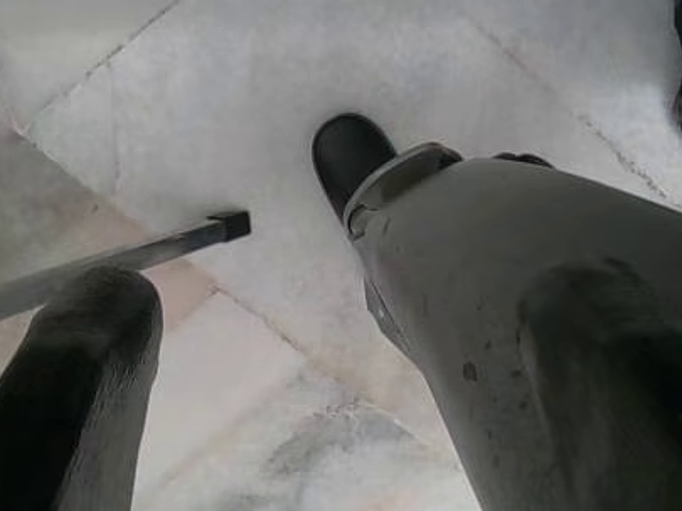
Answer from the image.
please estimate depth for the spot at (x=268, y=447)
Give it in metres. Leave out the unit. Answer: 0.652
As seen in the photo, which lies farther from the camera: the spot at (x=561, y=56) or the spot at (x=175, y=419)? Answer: spot at (x=175, y=419)
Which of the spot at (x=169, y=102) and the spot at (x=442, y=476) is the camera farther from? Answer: spot at (x=442, y=476)
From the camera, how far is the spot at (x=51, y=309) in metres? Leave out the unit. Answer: 0.082
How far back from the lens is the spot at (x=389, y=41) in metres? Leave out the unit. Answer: 0.548
